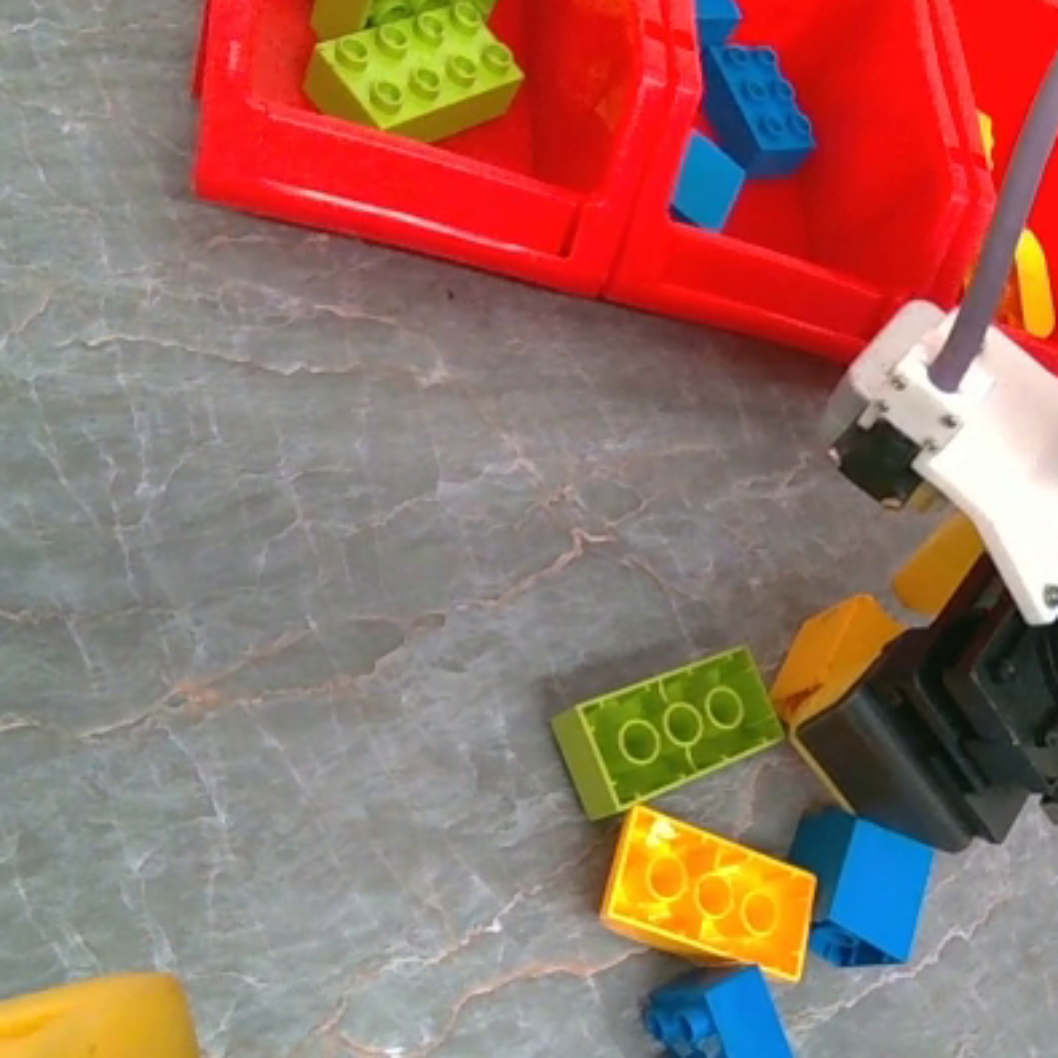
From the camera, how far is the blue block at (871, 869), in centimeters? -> About 31.8cm.
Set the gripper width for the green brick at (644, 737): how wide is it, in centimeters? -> 3.1cm
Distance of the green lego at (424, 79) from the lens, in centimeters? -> The depth is 33.2cm.
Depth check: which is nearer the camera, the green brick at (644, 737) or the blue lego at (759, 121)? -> Looks like the green brick.
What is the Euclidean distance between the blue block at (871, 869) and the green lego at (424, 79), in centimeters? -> My estimate is 28.4cm.
